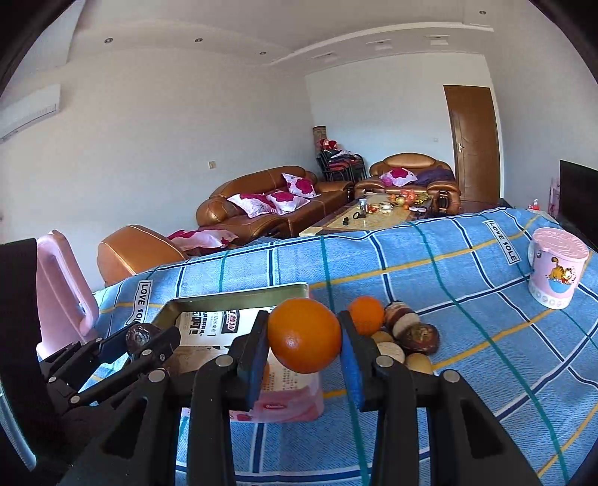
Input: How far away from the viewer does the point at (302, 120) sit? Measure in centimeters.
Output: Roughly 372 centimeters from the viewpoint.
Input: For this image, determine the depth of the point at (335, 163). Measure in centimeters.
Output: That's 365 centimeters.
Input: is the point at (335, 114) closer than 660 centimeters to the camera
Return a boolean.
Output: True
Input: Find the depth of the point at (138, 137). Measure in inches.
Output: It's roughly 64 inches from the lens.
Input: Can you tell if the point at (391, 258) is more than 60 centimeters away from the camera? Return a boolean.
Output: False
